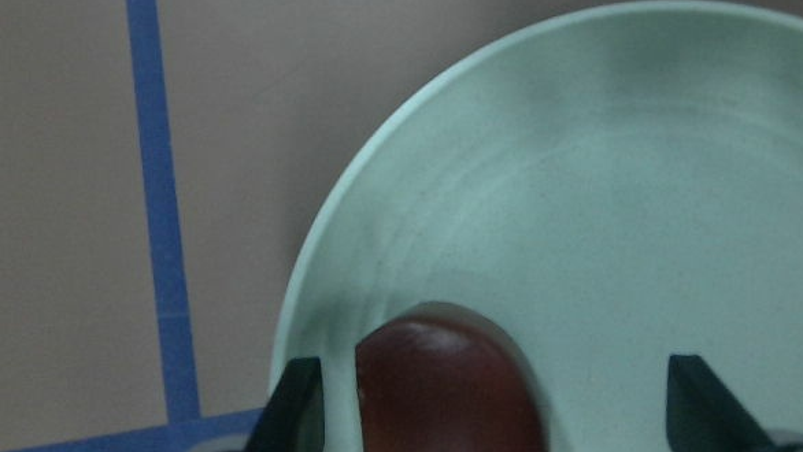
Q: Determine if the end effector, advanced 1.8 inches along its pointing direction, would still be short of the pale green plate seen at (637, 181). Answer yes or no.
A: No
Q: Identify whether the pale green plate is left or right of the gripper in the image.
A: Right
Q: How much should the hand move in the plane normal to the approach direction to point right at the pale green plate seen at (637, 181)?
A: Right 1.7 inches; up 1.8 inches
